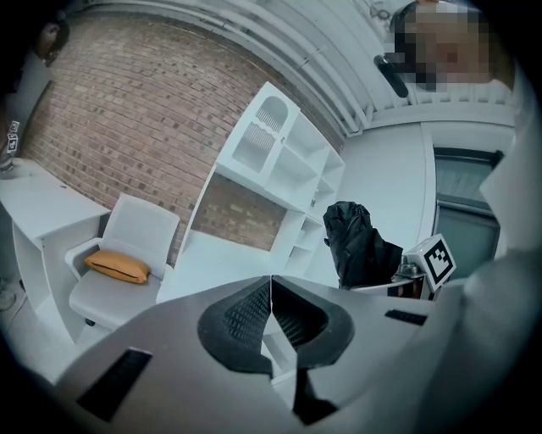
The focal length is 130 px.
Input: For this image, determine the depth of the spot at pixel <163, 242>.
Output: 0.669 m
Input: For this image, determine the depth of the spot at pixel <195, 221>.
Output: 0.850 m
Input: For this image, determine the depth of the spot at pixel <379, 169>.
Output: 1.121 m
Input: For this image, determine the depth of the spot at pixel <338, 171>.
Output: 1.154 m
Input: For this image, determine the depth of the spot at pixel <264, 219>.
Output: 1.141 m
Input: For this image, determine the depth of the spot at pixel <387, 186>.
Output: 1.014 m
